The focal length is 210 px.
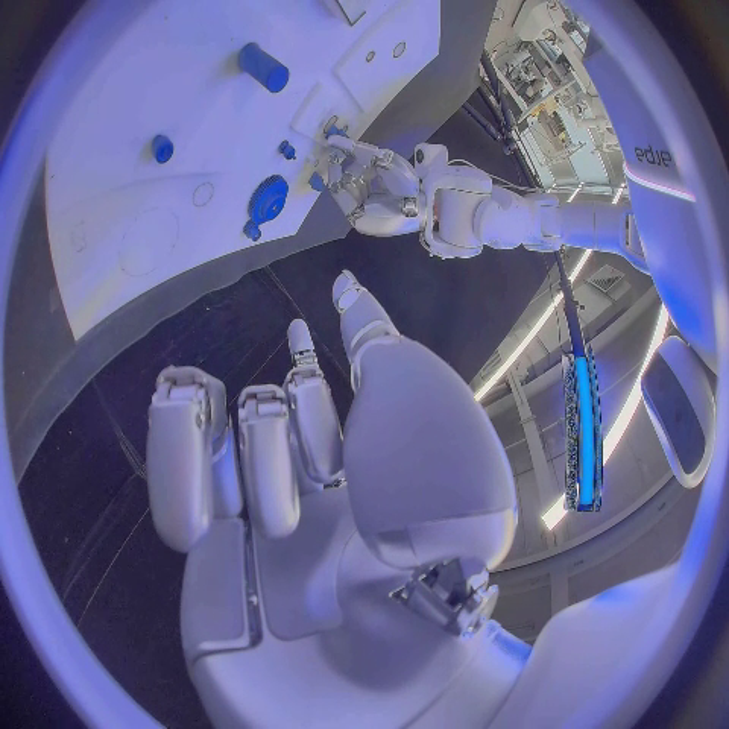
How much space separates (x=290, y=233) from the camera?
382mm

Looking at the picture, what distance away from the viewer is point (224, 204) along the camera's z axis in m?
0.17

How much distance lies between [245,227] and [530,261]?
65.82 inches

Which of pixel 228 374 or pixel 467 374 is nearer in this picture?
pixel 228 374

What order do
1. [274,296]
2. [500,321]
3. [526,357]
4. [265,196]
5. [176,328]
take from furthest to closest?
[526,357] → [500,321] → [274,296] → [176,328] → [265,196]

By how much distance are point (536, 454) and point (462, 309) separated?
194.7 cm

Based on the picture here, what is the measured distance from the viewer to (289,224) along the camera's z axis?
1.142ft

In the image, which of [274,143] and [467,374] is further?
[467,374]

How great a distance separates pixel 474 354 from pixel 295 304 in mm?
1095

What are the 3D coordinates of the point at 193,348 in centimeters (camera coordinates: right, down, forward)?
(-56.5, -4.2, 57.0)

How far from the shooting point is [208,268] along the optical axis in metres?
0.23

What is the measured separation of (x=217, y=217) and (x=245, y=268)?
0.15 m

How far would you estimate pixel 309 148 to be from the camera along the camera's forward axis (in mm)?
215

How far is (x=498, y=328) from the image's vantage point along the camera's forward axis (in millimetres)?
1183

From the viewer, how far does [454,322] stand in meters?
1.12

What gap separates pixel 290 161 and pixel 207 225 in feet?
0.41

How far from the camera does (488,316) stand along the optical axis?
114.7 cm

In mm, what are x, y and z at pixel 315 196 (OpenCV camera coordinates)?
(-83, -259, 342)

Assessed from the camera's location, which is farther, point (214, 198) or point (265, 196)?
point (265, 196)

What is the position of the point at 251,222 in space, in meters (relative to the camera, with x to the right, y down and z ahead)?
(-0.147, -0.156, 0.235)

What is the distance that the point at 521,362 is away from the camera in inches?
107.19

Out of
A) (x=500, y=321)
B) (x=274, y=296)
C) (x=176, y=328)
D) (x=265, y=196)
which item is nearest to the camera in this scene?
(x=265, y=196)

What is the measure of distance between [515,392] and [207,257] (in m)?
2.91
